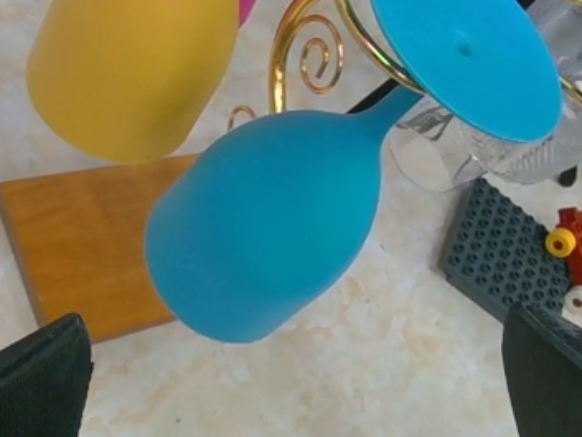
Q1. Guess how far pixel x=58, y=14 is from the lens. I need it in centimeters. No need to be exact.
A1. 29 cm

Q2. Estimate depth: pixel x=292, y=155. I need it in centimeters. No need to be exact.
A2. 26 cm

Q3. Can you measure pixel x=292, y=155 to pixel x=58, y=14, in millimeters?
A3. 118 mm

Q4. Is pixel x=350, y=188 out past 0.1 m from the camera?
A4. yes

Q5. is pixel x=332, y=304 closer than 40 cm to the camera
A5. no

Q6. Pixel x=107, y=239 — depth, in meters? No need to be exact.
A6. 0.49 m

